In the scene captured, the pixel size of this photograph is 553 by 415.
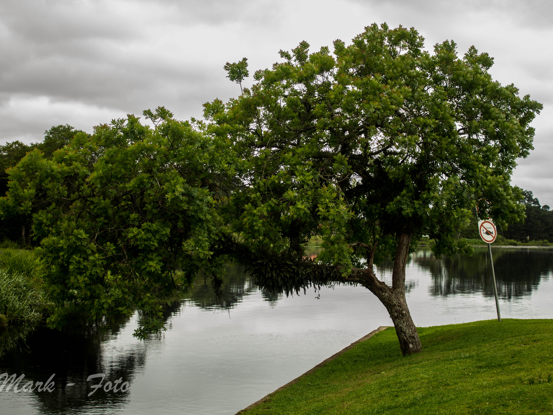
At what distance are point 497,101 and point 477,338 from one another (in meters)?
6.82

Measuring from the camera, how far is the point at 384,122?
39.4 ft

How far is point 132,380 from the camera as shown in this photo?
539 inches

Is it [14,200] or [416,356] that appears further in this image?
[416,356]

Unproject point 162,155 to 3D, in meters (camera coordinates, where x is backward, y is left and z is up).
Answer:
(-10.02, 2.48, 1.14)

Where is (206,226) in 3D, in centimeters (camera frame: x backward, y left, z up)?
(-992, 152, -41)

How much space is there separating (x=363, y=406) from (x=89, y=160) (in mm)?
8069

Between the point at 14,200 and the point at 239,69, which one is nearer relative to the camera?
the point at 14,200

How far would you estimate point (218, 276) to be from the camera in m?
12.5

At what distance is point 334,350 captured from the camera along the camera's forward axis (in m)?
16.9

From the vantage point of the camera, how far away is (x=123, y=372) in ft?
47.8

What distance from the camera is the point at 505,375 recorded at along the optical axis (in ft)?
25.7

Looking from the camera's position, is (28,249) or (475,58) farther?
(28,249)

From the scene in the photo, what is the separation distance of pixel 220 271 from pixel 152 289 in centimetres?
190

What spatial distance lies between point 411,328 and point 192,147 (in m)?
8.06

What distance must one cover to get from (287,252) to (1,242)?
36518mm

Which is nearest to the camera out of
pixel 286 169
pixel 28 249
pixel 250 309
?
pixel 286 169

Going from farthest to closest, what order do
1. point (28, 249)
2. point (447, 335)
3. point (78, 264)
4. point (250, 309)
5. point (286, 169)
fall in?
point (28, 249)
point (250, 309)
point (447, 335)
point (286, 169)
point (78, 264)

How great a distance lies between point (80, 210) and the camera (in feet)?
33.7

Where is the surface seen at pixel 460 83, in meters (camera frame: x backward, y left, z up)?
(-12.64, -5.15, 3.48)

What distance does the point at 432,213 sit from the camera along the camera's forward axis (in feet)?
38.8

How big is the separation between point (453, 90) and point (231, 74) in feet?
20.9

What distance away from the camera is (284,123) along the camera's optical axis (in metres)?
13.0
